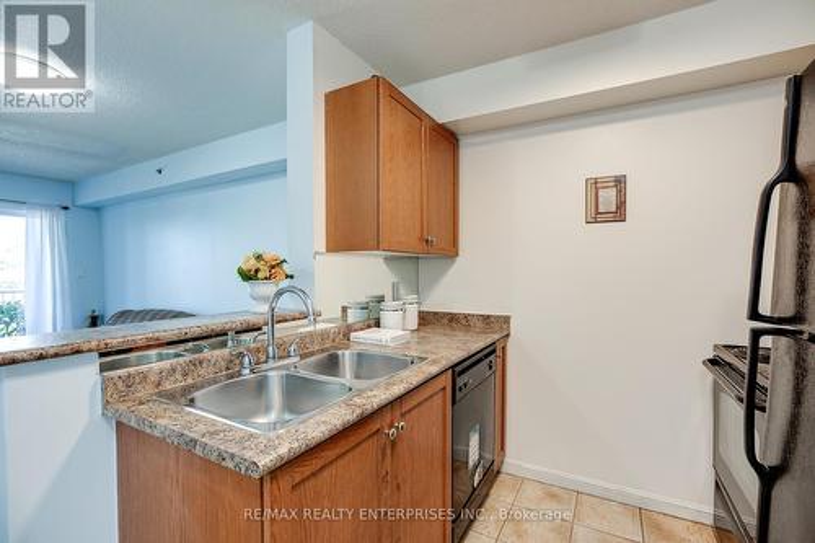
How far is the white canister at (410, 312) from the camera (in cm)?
227.6
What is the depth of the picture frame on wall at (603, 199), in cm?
201.6
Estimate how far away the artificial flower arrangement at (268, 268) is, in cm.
168.7
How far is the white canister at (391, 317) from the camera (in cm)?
211.7
